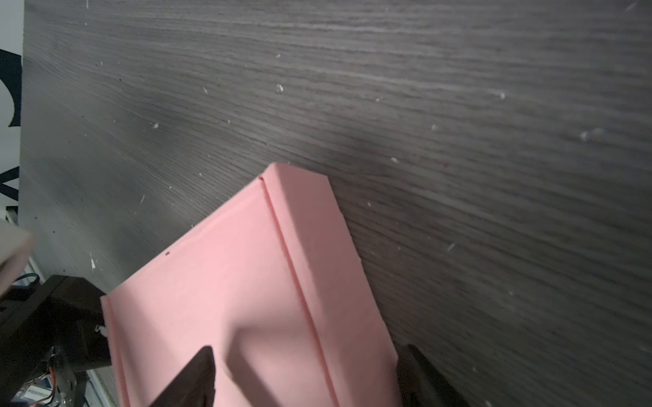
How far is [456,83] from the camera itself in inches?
3.80

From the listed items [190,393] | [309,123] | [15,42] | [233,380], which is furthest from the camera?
[15,42]

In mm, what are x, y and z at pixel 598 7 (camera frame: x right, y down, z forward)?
(75, -51, 80)

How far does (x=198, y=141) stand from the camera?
0.548 feet

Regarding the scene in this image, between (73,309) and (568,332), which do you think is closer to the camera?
(568,332)

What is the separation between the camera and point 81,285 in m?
0.17

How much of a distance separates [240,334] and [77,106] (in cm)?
32.8

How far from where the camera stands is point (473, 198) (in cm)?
9.5

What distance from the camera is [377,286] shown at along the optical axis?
11.2 centimetres

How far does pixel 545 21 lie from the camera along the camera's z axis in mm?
85

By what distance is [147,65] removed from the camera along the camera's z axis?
196mm

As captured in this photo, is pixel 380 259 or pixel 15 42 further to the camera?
pixel 15 42

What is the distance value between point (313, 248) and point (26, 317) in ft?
0.58

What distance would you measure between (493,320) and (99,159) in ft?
1.07

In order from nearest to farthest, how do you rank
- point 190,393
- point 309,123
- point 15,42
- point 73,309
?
point 190,393
point 309,123
point 73,309
point 15,42

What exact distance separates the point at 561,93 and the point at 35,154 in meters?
0.56

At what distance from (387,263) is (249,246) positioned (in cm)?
5.6

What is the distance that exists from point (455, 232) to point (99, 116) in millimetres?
313

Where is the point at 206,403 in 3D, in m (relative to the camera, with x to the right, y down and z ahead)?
(-0.038, 0.059, 0.080)

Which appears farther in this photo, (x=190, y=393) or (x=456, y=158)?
(x=456, y=158)

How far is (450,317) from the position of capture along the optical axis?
0.324ft

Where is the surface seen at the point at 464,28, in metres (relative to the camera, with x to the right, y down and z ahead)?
(0.047, -0.056, 0.095)

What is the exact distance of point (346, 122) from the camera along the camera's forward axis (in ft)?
0.38
